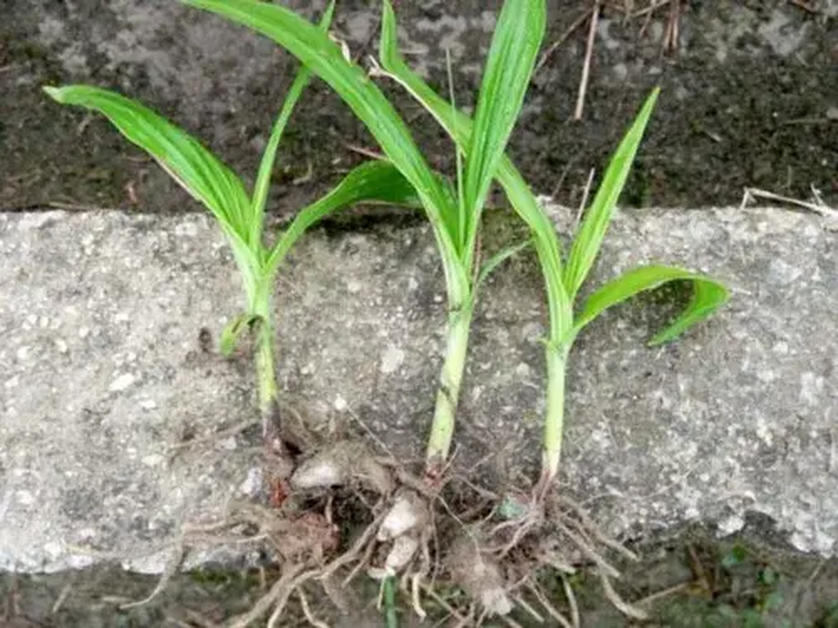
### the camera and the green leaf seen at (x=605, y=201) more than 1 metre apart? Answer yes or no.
No

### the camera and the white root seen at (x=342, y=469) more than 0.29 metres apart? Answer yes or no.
Yes

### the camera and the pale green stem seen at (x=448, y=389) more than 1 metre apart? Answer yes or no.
No

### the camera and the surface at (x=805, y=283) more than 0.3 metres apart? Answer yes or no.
Yes

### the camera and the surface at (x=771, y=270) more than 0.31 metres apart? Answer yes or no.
Yes

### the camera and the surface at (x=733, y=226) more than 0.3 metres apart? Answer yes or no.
Yes

